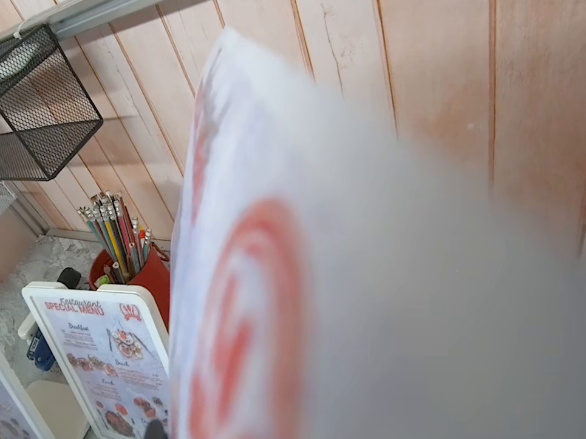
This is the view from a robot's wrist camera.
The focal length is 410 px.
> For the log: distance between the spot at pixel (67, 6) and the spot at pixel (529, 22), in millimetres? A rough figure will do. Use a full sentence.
A string stretched from the spot at pixel (67, 6) to the spot at pixel (529, 22) would measure 399 millimetres.
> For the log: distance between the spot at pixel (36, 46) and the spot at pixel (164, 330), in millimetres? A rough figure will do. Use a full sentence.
A string stretched from the spot at pixel (36, 46) to the spot at pixel (164, 330) would measure 318 millimetres.
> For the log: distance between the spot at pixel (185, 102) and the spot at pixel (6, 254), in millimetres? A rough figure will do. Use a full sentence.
A string stretched from the spot at pixel (185, 102) to the spot at pixel (6, 254) would measure 604 millimetres.
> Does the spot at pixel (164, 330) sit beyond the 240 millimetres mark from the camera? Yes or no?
Yes.
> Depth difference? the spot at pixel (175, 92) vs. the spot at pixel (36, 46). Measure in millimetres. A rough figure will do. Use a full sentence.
Seen from the camera, the spot at pixel (175, 92) lies further off than the spot at pixel (36, 46) by about 95 millimetres.
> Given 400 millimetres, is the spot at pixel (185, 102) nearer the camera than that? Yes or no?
No.
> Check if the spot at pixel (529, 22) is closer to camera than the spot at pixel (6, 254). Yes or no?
Yes.
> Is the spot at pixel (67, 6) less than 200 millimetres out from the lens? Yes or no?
No.
